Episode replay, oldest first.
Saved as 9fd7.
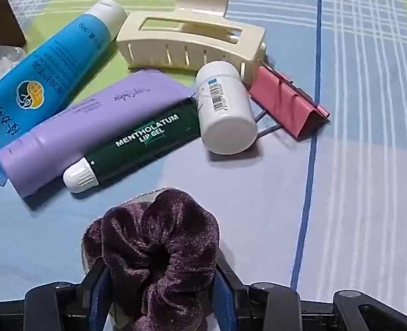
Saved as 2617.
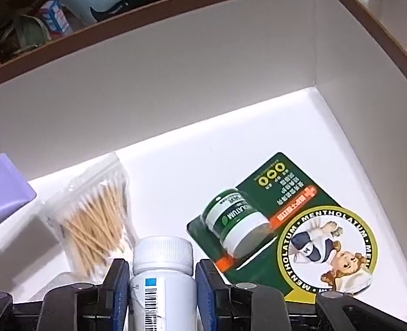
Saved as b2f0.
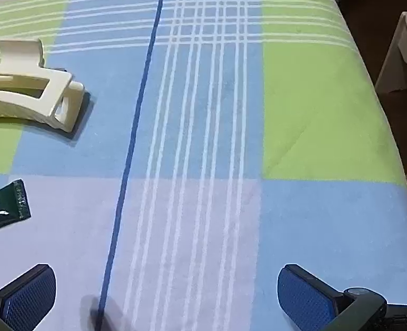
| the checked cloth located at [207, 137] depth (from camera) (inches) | 8.5 |
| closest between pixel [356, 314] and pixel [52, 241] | pixel [356, 314] |
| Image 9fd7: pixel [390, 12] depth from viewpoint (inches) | 10.5 |
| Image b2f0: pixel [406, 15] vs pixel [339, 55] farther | pixel [406, 15] |
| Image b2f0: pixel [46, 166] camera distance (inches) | 8.6 |
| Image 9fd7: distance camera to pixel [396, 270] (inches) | 6.5 |
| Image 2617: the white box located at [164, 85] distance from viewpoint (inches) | 10.8 |
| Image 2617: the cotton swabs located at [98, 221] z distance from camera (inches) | 10.3 |
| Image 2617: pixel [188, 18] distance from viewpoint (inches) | 9.3 |
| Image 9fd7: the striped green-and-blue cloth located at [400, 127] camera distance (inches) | 8.2 |
